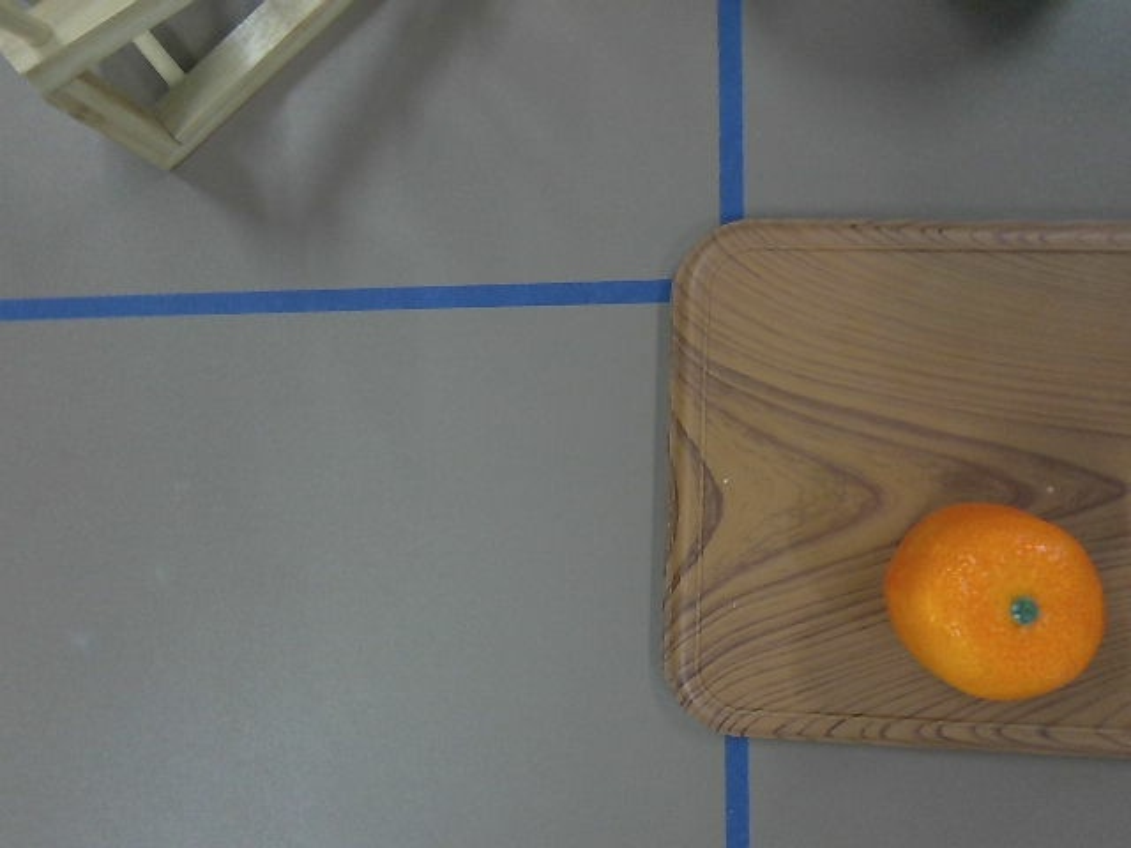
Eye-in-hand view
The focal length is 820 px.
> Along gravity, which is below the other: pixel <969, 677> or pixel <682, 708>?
It's pixel <682, 708>.
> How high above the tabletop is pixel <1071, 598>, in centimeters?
It's 5.9 centimetres up.
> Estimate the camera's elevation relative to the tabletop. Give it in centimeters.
The camera is at 35.7 centimetres.
